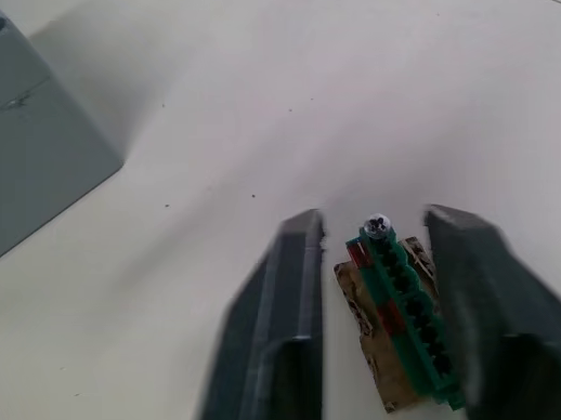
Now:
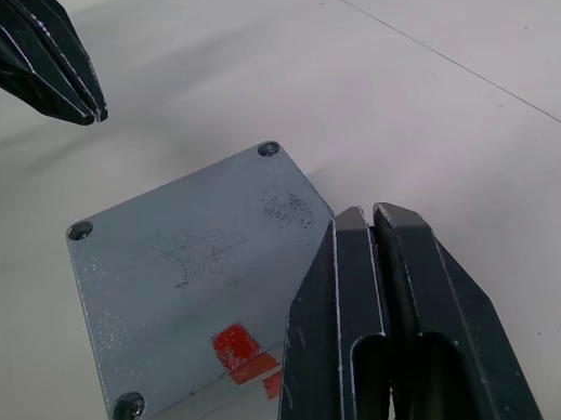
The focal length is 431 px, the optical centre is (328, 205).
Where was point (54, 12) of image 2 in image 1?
moved
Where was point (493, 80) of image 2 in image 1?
out of view
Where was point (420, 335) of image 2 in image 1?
on the gripper
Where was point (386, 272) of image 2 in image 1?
on the gripper
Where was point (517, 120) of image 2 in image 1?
out of view
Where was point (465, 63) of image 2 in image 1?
out of view
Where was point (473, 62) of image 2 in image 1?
out of view
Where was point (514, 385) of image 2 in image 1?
on the gripper
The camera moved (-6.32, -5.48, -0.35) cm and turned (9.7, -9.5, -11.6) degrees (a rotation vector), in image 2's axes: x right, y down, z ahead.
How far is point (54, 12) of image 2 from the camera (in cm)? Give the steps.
Same point in image 1: it moved, so can't triangulate
Depth by eye: about 13.2 cm
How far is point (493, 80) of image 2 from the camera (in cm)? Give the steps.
Same point in image 1: out of view, so can't triangulate
Depth by eye: about 26.5 cm
